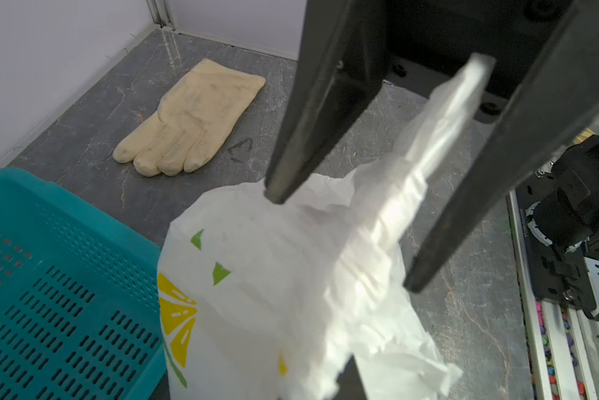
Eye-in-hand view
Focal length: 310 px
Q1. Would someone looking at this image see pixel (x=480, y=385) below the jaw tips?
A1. Yes.

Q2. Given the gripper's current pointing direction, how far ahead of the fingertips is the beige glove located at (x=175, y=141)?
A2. About 0.37 metres.

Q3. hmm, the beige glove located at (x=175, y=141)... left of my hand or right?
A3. Left.

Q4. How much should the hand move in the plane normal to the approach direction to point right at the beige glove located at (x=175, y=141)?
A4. Left 0.21 metres / down 0.09 metres.

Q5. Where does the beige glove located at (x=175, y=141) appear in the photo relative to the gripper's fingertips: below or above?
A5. Above.

